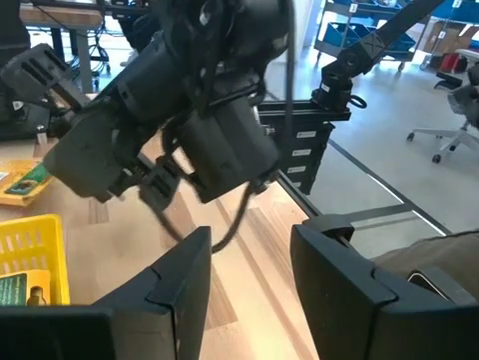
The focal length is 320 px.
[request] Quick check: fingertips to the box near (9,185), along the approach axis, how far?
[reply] 24.8 cm forward.
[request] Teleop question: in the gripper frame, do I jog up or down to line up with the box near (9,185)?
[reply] It's down.
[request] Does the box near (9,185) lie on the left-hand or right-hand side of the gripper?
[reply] I'm going with left.
